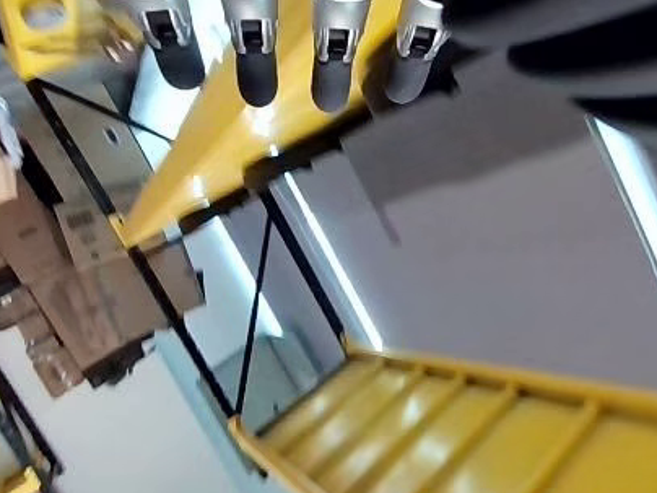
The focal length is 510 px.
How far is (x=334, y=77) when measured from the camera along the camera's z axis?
18.0 centimetres

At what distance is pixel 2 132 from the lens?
0.72 metres

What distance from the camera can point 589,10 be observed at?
86 mm

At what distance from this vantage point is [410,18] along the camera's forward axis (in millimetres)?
161

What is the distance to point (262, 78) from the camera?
170 millimetres
